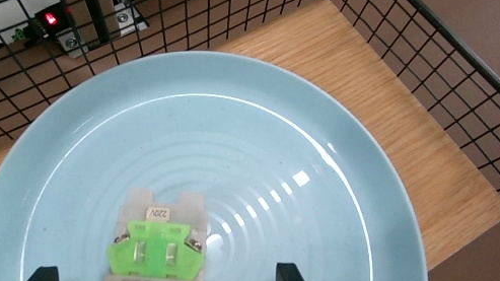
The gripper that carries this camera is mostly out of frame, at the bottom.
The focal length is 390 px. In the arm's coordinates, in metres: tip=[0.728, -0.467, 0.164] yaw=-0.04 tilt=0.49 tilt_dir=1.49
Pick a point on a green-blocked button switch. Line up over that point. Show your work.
Green-blocked button switch: at (152, 271)
Where the gripper would land: (169, 275)
Error right in the image ≈ -0.005 m
Error up in the image ≈ 0.001 m
Image right, in the arm's axes = (cos(yaw), sin(yaw)) = (cos(-0.04), sin(-0.04)) = (0.999, -0.040)
Image up, in the arm's axes = (-sin(yaw), cos(yaw)) = (0.040, 0.999)
Move = error right × image right + error up × image up = -0.005 × (0.999, -0.040) + 0.001 × (0.040, 0.999) = (-0.005, 0.001) m
Goal = tip + move = (0.728, -0.467) + (-0.005, 0.001) = (0.723, -0.466) m
Distance to move = √((-0.005)² + 0.001²) = 0.005 m
Lined up to begin with (within 0.02 m)? 0.005 < 0.02, so yes
